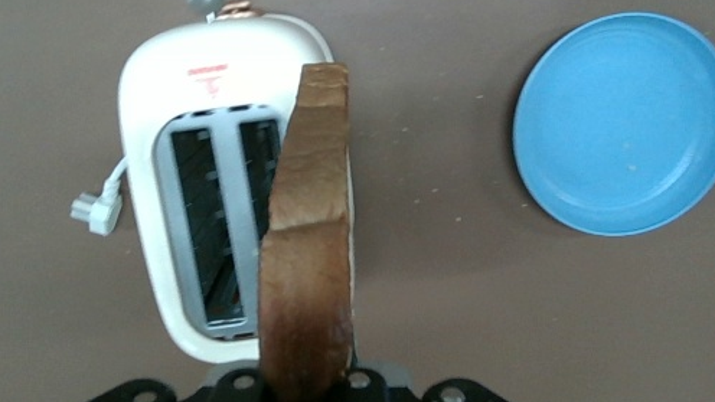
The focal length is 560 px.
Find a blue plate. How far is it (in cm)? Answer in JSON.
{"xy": [627, 113], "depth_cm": 49.8}
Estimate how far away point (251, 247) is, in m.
0.350
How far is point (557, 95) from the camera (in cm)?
49.1
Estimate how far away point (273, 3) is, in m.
0.478
